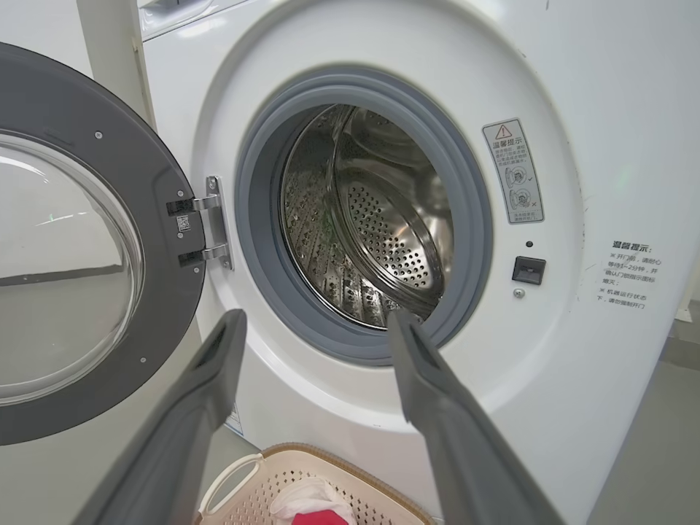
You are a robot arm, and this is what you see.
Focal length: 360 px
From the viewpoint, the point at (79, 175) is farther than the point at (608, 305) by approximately four inches.
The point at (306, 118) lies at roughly eighteen inches from the camera.
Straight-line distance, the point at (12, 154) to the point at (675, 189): twenty-two inches.
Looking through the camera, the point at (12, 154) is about thirteen inches away.
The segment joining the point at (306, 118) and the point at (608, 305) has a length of fourteen inches.
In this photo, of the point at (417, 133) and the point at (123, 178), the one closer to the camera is the point at (417, 133).
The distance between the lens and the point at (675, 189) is ten inches.
